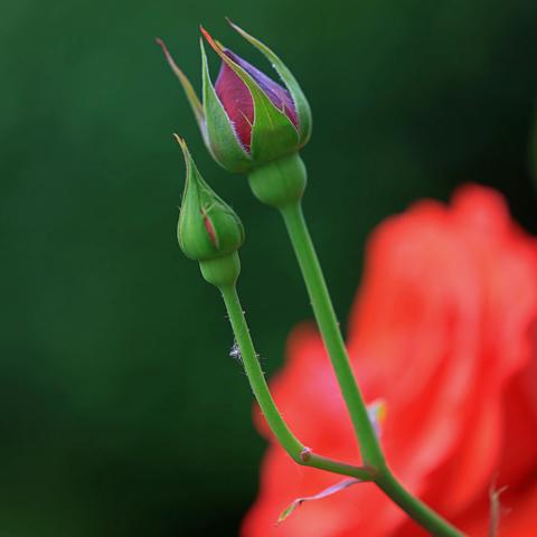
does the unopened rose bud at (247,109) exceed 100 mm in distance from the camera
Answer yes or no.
yes
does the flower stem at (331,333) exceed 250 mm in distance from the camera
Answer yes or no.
yes
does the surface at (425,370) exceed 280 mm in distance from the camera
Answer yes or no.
yes
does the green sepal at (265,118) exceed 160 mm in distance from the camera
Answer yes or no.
yes
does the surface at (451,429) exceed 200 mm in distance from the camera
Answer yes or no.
yes
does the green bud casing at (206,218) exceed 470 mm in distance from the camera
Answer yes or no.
no
